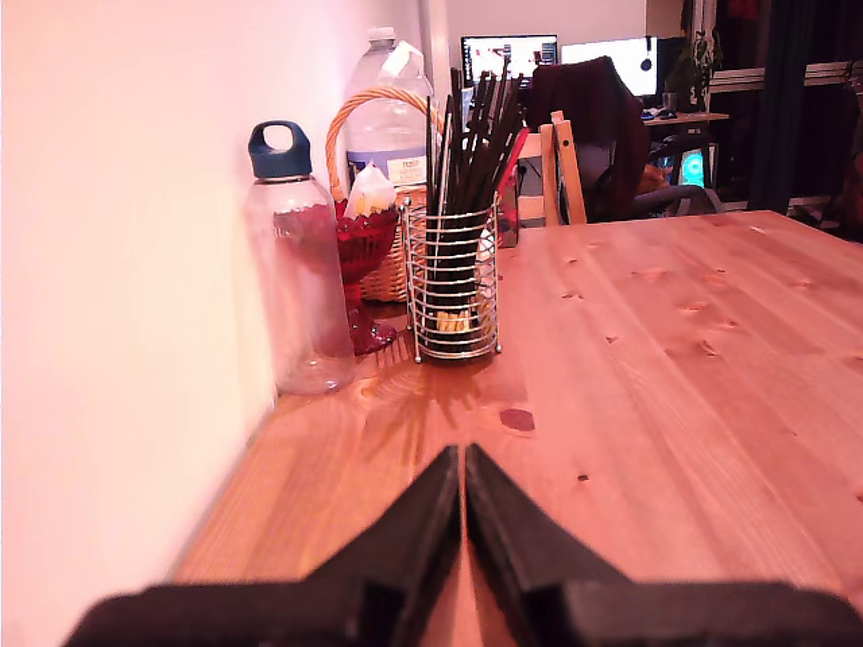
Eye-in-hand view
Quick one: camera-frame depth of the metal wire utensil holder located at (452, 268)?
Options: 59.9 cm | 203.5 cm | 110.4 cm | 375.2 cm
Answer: 59.9 cm
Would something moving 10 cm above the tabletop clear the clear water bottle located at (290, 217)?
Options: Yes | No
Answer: No
